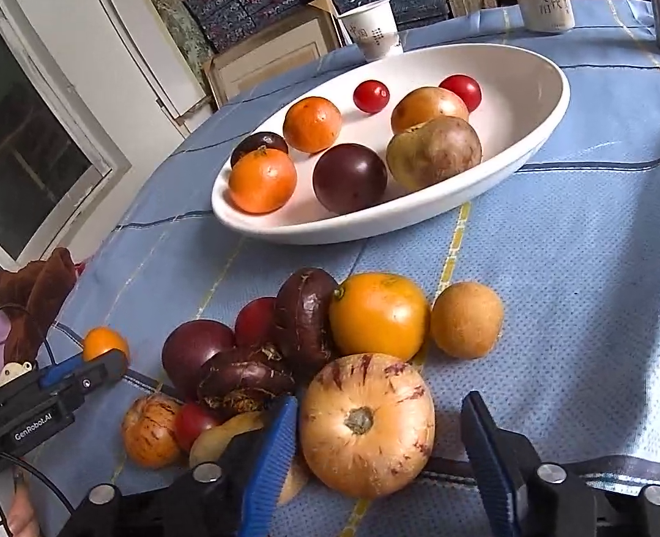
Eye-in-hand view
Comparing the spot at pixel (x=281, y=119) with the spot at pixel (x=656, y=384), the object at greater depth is the spot at pixel (x=281, y=119).
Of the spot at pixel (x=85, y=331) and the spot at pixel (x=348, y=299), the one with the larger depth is the spot at pixel (x=85, y=331).
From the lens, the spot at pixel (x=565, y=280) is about 13.0 centimetres away.
